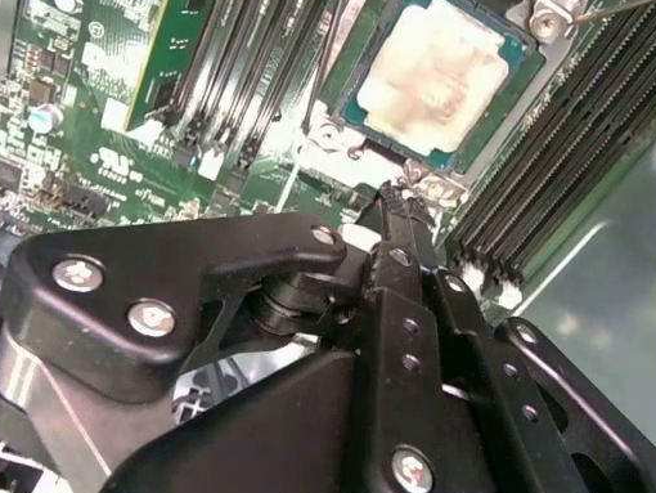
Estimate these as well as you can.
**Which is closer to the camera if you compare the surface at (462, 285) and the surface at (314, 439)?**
The surface at (314, 439)

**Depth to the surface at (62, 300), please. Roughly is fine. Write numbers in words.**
Seven centimetres

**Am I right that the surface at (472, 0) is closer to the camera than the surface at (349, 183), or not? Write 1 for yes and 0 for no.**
1

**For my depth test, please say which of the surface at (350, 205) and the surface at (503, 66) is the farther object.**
The surface at (350, 205)

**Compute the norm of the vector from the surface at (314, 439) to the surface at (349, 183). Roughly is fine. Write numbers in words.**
Fourteen centimetres

